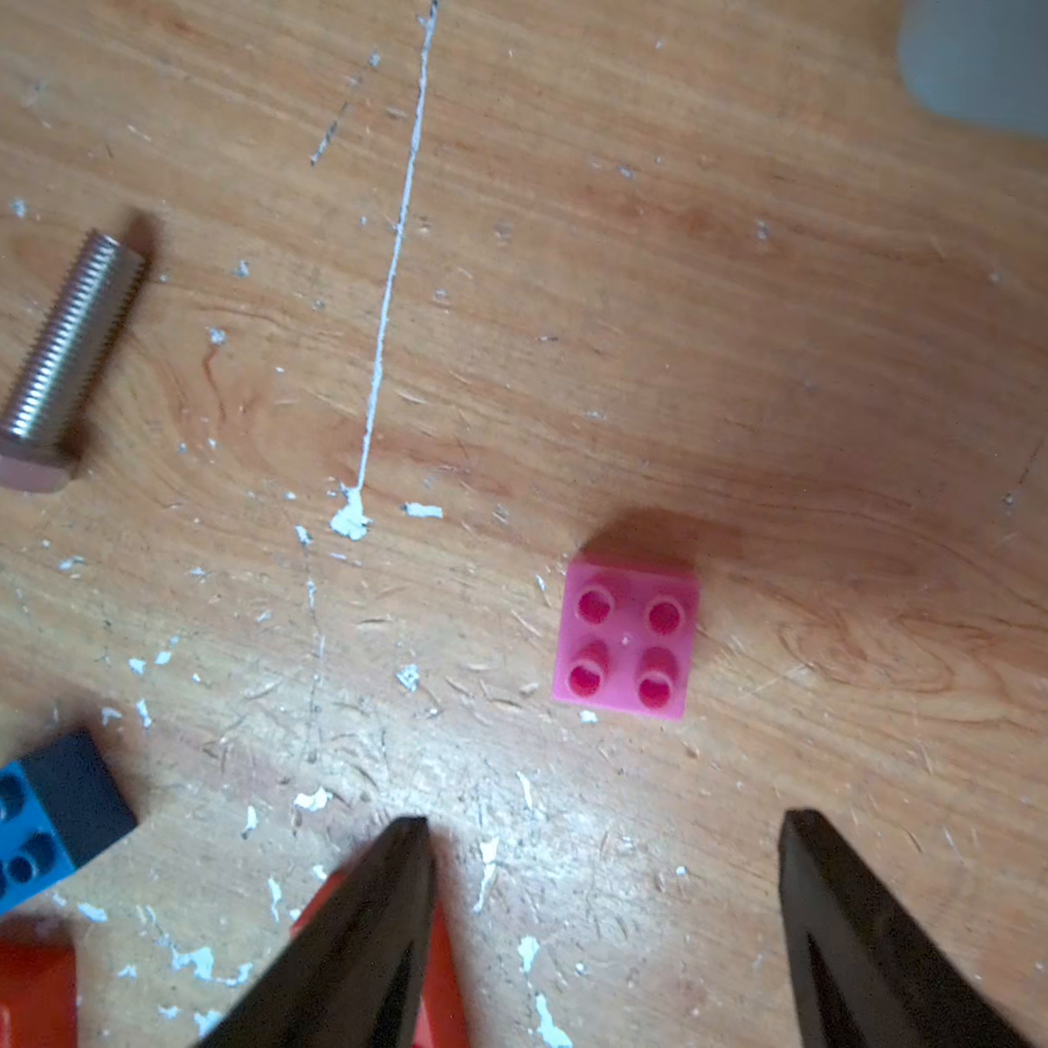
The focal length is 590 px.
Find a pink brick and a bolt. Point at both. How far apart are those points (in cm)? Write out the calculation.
Pink brick: at (632, 609), depth ≈ 13.9 cm
Bolt: at (15, 452), depth ≈ 14.8 cm
Offset across the image ≈ 16.0 cm
Depth offset = 14.8 - 13.9 = 0.9 cm
Distance = sqrt(offset across the image^2 + depth offset^2) = sqrt(16.0^2 + 0.9^2) = 16.0 cm
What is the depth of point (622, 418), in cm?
15.5
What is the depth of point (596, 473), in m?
0.157
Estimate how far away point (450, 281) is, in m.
0.156
